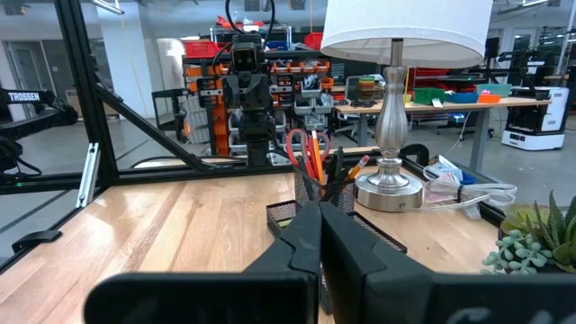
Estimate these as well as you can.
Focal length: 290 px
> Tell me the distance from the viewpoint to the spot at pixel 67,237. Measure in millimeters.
469 mm
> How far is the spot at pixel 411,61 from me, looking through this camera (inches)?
20.4 in
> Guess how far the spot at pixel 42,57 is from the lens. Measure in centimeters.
447.8 cm
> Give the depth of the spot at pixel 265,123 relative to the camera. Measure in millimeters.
687 mm
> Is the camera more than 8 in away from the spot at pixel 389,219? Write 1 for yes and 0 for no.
1
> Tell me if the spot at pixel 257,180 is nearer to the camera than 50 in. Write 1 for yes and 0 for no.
1
